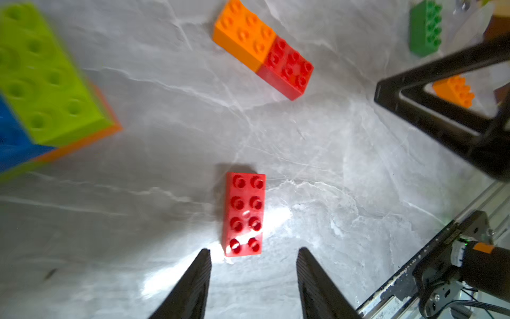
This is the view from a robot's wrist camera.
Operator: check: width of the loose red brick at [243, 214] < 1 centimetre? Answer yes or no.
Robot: No.
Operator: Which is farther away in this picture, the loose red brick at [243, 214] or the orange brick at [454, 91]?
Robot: The orange brick.
